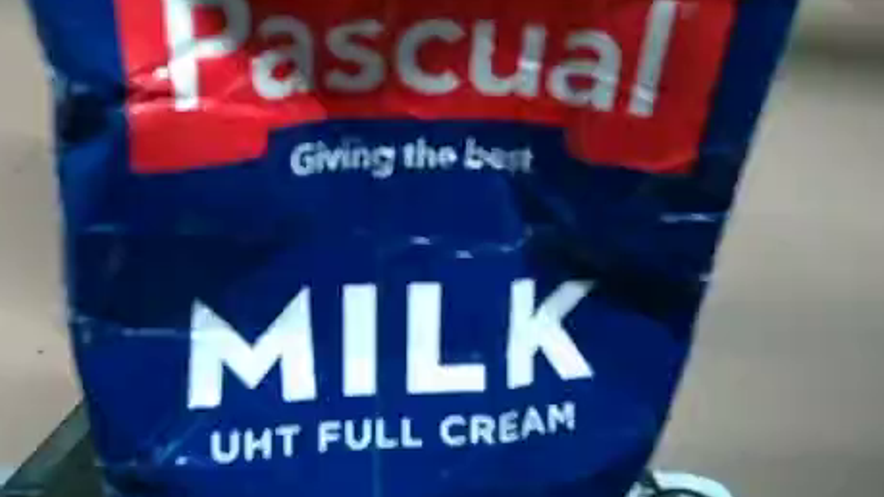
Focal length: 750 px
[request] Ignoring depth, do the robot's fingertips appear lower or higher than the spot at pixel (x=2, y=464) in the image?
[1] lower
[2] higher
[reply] 2
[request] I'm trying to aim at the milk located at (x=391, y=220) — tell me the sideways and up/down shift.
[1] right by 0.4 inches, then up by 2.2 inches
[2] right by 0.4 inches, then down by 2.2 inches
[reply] 1
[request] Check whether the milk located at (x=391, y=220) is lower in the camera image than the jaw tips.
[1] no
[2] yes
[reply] 1
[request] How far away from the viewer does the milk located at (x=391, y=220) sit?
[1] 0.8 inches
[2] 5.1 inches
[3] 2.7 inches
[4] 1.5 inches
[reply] 3
